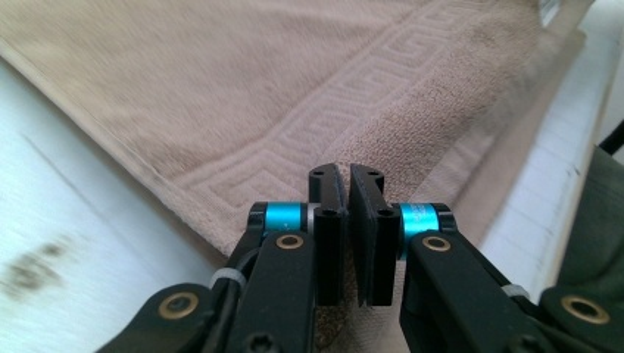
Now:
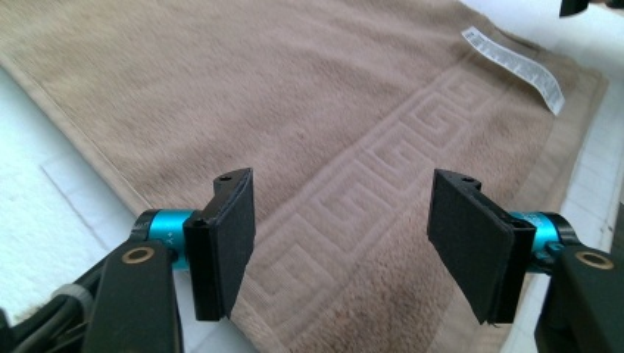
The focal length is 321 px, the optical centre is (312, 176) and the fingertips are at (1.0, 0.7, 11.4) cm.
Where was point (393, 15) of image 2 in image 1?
out of view
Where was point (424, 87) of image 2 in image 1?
[399, 23]
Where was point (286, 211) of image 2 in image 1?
[254, 147]
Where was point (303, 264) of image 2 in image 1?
[271, 183]
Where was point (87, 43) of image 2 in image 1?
[59, 15]
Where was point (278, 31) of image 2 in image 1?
out of view
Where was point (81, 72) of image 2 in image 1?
[55, 40]
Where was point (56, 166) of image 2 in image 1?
[37, 131]
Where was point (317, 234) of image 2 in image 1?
[284, 161]
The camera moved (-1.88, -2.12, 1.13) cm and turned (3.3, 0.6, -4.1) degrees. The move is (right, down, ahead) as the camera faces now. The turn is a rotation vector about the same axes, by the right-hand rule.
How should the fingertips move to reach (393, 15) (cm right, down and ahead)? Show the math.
In image 1: out of view, so can't triangulate
Estimated depth ≈ 30.1 cm
Right of the camera ≈ 7.7 cm
Down from the camera ≈ -15.3 cm
From the fingertips = (right, down, depth) - fingertips = (7.7, -15.3, 30.1) - (1.0, 0.7, 11.4) = (6.7, -16.0, 18.7) cm
If I closed now, would that point be between the fingertips? no
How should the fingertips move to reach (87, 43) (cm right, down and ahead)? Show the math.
In image 1: (59, 15)
Lens distortion: small
Corrected for the turn = (59, 15) rotated by (-3.3, -0.6, 4.1) degrees = (72, 19)
Parallax in y = 19 - 43 = -24 px
Pixels from centre = 19 - 176 = -157 px
Depth = (focal length * move down - pixels from centre * move ahead) / parallax = (321 * (-2.12) - (-157) * 1.13) / (-24) = (-680.52 - (-177.41)) / (-24) = -503.11 / (-24) = 21.0 cm
Right of the camera ≈ -14.9 cm
Down from the camera ≈ -8.9 cm
From the fingertips = (right, down, depth) - fingertips = (-14.9, -8.9, 21.0) - (1.0, 0.7, 11.4) = (-15.9, -9.6, 9.6) cm
If I closed now, would that point be between the fingertips? no
